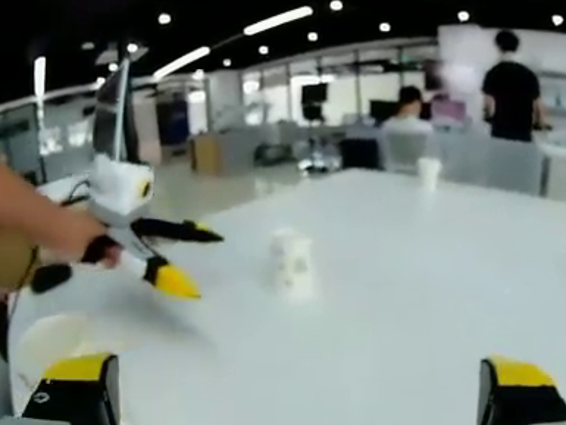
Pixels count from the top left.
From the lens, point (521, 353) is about 23.0 centimetres away.
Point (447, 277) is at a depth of 40.1 centimetres.
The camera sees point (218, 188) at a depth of 457.0 centimetres.
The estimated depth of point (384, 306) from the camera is 35.7 centimetres.
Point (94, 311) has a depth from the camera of 38.3 centimetres.
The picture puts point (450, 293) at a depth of 36.2 centimetres.
